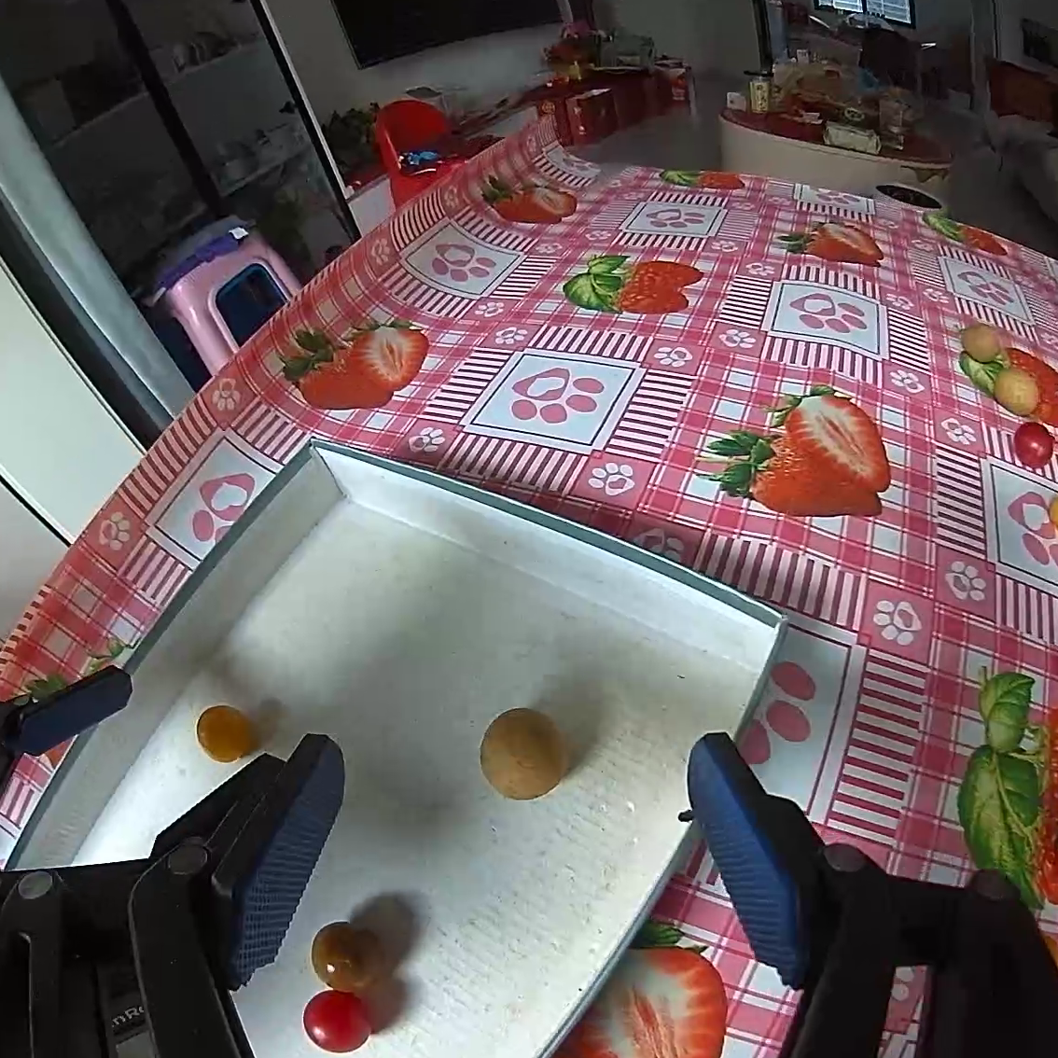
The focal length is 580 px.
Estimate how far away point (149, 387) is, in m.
1.00
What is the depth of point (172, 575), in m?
0.26
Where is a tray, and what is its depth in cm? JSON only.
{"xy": [380, 604], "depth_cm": 22.5}
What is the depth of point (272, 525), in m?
0.24
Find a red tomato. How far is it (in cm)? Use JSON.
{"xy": [339, 1025], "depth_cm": 12.6}
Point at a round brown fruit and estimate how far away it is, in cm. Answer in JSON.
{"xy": [525, 756], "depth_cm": 15.7}
